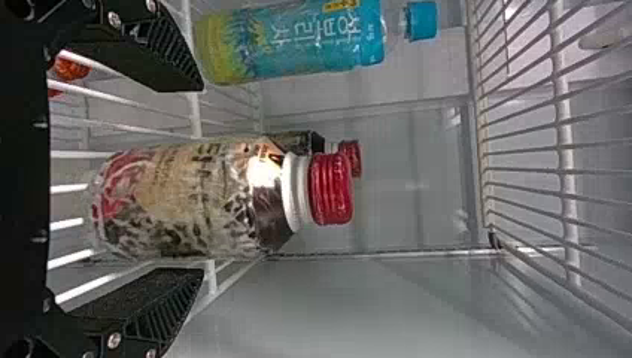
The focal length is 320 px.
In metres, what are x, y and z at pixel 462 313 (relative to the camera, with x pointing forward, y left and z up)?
(0.233, -0.102, -0.099)

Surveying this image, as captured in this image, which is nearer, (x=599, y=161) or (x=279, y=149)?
(x=279, y=149)

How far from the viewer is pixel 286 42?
263 millimetres

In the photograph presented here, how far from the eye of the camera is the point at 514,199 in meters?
0.39

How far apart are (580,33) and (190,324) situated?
0.33m

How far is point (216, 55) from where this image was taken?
0.27m

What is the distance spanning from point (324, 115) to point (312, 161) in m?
0.29

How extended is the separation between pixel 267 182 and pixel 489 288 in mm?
231

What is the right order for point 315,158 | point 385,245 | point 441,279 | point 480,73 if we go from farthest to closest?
point 385,245 > point 480,73 > point 441,279 > point 315,158

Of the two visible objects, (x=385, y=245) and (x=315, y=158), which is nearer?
(x=315, y=158)

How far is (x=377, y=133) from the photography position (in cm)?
42.7

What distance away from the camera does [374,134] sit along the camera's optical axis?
1.405 ft

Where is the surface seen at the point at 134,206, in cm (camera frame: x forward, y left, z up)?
(15.1, 8.8, -1.4)

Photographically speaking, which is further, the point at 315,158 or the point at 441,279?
the point at 441,279

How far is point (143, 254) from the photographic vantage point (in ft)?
0.54

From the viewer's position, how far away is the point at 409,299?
0.878 ft

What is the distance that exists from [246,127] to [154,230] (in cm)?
26.9

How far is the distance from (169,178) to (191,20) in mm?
197

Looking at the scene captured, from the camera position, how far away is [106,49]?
4.96 inches

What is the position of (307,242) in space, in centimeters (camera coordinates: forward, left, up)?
(44.3, 1.8, -8.9)

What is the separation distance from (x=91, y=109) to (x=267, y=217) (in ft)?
1.60

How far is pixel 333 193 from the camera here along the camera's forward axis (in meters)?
0.14

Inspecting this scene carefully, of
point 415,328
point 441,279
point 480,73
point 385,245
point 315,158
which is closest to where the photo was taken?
point 315,158
